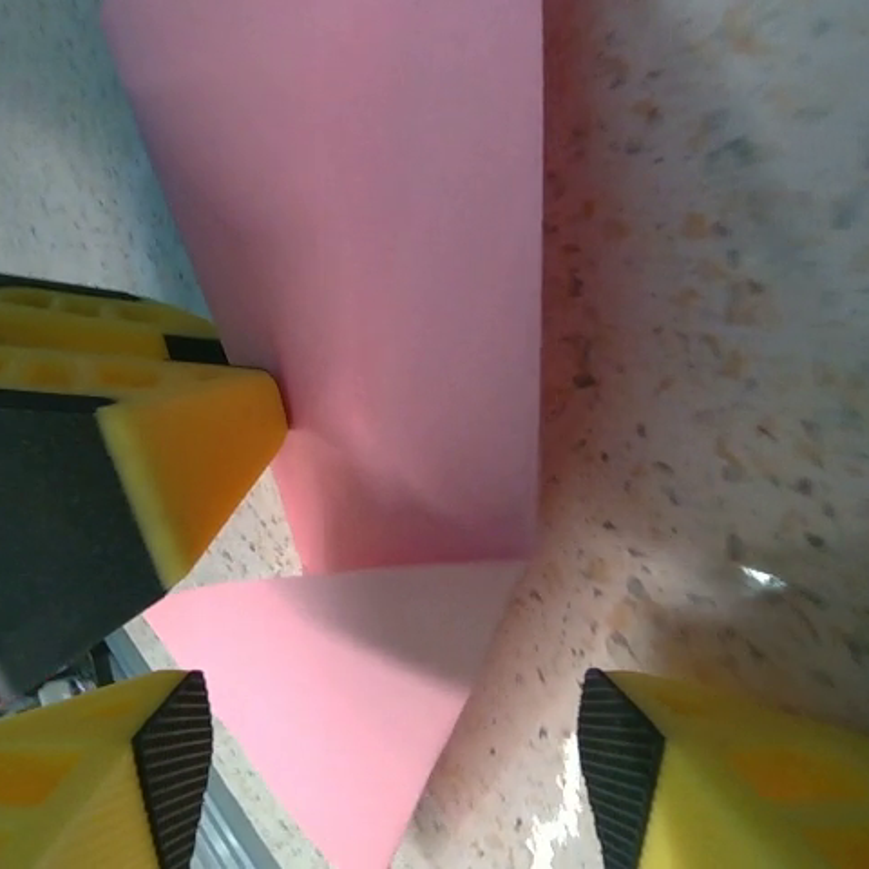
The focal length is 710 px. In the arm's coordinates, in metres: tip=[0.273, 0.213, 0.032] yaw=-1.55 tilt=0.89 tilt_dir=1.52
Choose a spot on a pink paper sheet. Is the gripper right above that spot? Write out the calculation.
Pink paper sheet: at (348, 145)
Spot straight below the gripper: (537, 619)
Offset right in the image ≈ -0.042 m
Offset up in the image ≈ 0.068 m
Image right, in the arm's axes = (cos(yaw), sin(yaw)) = (cos(-1.55), sin(-1.55)) = (0.021, -1.000)
Image up, in the arm's axes = (-sin(yaw), cos(yaw)) = (1.000, 0.021)
Move = offset right * image right + offset up * image up = -0.042 * (0.021, -1.000) + 0.068 * (1.000, 0.021) = (0.067, 0.043) m
Goal = tip + move = (0.273, 0.213) + (0.067, 0.043) = (0.340, 0.256) m
Length of the move = sqrt(0.067^2 + 0.043^2) = 0.080 m
Lined up (within 0.02 m)? 0.080 >= 0.02, so no
